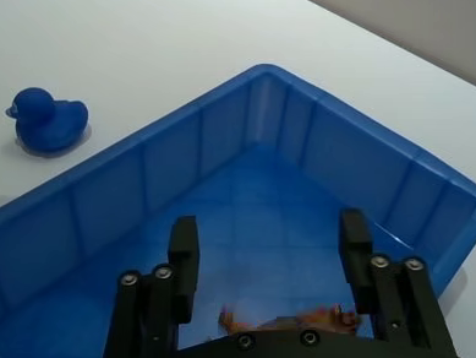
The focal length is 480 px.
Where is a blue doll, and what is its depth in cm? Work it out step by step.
Position in the image: (49, 121)
Endpoints: (6, 111), (84, 137)
Size in pixels = sqrt((84 - 6)^2 + (137 - 111)^2) = 82 px
Physical size: about 5.6 cm
Distance = focal length * physical size / size in pixels = 480 * 5.6 / 82 = 32.8 cm
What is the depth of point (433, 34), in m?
0.503
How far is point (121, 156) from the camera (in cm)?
26.3
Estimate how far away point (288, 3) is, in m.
0.566
